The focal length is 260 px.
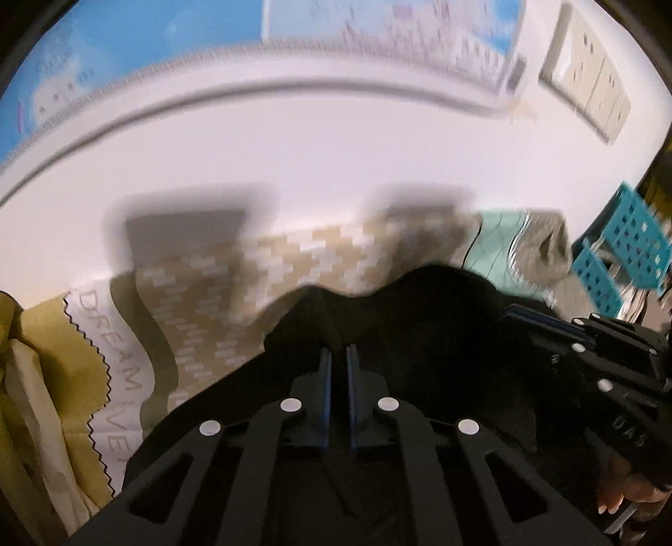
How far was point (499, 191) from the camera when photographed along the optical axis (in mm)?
192

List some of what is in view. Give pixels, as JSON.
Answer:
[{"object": "mustard cloth", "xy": [53, 337]}, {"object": "black garment", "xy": [420, 320]}, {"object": "beige patterned bedspread", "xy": [294, 261]}, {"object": "teal basket", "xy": [632, 240]}]

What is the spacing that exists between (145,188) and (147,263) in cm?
4.5

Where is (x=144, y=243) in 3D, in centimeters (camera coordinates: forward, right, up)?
(11.0, -10.1, 1.7)

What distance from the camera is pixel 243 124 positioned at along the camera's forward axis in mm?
94

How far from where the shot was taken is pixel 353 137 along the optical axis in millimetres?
119

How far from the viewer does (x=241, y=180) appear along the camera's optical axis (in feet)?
0.369

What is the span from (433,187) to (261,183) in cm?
11.2

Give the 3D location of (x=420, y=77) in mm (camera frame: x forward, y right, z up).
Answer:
(98, 42, 99)

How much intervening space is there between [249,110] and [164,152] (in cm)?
4.1

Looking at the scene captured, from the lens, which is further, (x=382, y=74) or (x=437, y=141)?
(x=437, y=141)

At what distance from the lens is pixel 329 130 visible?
0.366ft

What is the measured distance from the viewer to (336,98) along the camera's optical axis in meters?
0.100

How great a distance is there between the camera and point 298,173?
122 mm

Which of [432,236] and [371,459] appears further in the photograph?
[432,236]

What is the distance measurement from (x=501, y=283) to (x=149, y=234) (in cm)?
33.6

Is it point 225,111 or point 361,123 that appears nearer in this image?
point 225,111

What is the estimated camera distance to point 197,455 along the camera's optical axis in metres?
0.049
